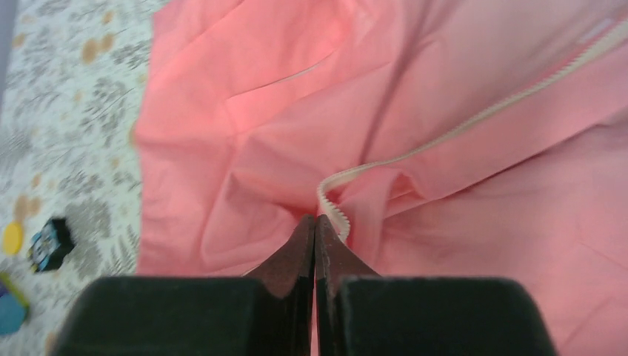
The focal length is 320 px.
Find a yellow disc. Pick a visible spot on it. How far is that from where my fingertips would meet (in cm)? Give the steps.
Where the fingertips would meet: pixel (315, 221), depth ≈ 14.9 cm
Yellow disc: pixel (14, 233), depth ≈ 47.8 cm
Ahead = object depth - fingertip depth = 47.8 - 14.9 = 32.9 cm
Right of the fingertips ≈ -45.6 cm
Down from the fingertips ≈ 5.9 cm
Total distance = √(ahead² + right² + down²) = √(32.9² + (-45.6)² + 5.9²) = 56.5 cm
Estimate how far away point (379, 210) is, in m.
0.215
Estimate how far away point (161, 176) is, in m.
0.274
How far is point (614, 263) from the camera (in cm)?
18.0
